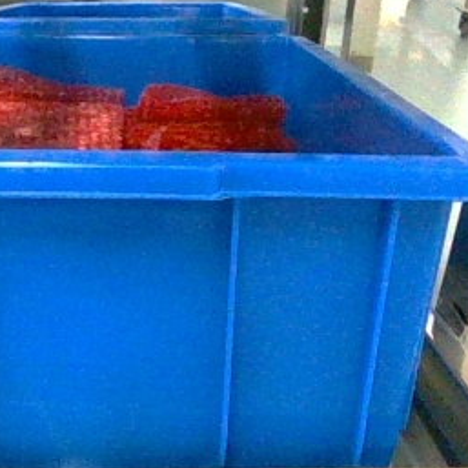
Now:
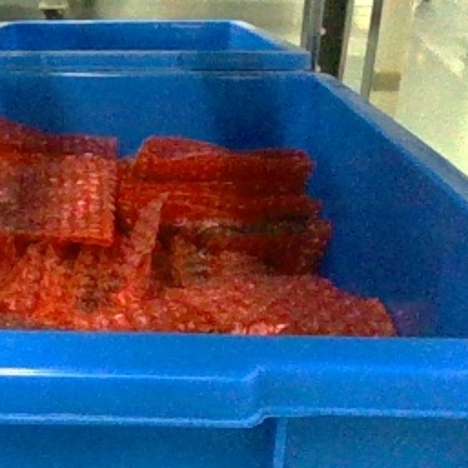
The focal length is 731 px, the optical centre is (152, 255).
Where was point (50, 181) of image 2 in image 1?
[67, 120]
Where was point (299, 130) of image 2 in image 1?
[279, 84]
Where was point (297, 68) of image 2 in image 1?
[277, 32]
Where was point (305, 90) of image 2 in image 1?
[283, 49]
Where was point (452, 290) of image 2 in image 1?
hidden
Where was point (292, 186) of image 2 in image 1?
[271, 127]
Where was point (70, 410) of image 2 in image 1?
[102, 190]
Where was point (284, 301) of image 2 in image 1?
hidden
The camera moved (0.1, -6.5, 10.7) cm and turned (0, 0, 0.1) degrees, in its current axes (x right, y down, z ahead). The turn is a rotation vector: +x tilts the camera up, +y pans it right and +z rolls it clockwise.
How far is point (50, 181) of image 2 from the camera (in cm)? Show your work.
Match in image 1: (67, 120)
Lens distortion: small
Corrected for the turn = (67, 120) rotated by (0, 0, -0.1) degrees = (67, 120)
Disparity in y = 120 − 181 = -61 px
Pixels from centre = 120 − 255 = -135 px
Depth = (focal length × move down − pixels from centre × move ahead) ÷ disparity = (731 × (-6.5) − (-135) × 10.7) ÷ (-61) = (-4751.5 − (-1444.5)) ÷ (-61) = -3307 ÷ (-61) = 54.2 cm
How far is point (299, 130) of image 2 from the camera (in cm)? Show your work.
Match in image 1: (279, 84)
Lens distortion: small
Corrected for the turn = (279, 84) rotated by (0, 0, -0.1) degrees = (279, 84)
Disparity in y = 84 − 130 = -46 px
Pixels from centre = 84 − 255 = -171 px
Depth = (focal length × move down − pixels from centre × move ahead) ÷ disparity = (731 × (-6.5) − (-171) × 10.7) ÷ (-46) = (-4751.5 − (-1829.7)) ÷ (-46) = -2921.8 ÷ (-46) = 63.5 cm
